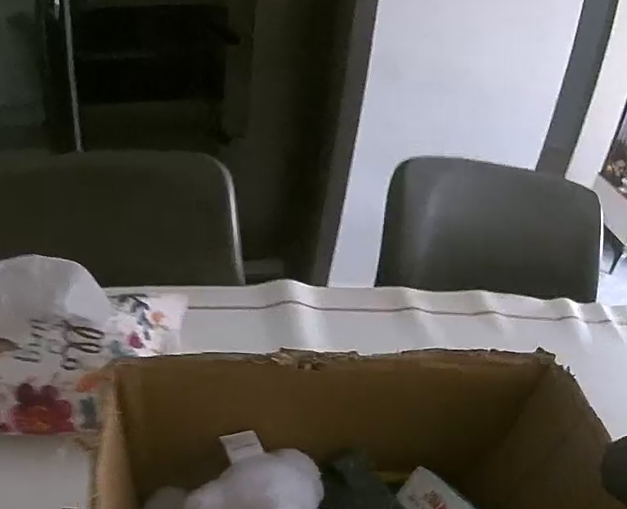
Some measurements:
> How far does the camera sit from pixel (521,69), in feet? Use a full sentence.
Pixel (521,69) sits 4.2 ft from the camera.
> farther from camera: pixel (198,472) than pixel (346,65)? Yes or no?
no
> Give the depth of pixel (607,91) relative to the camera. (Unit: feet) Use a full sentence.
By my estimate, pixel (607,91) is 7.7 ft from the camera.
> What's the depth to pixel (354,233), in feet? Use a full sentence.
The photo places pixel (354,233) at a depth of 4.9 ft.
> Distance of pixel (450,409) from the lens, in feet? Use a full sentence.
The z-distance from the camera to pixel (450,409) is 0.8 ft.
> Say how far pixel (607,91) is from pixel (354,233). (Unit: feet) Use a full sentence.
The vector from pixel (607,91) to pixel (354,233) has a length of 6.4 ft.
